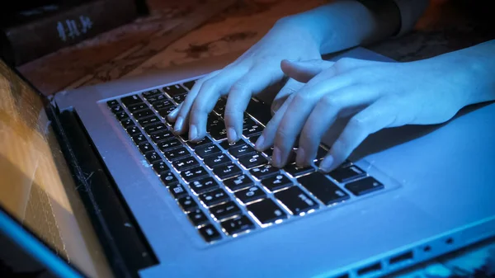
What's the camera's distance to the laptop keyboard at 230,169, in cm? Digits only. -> 61.7
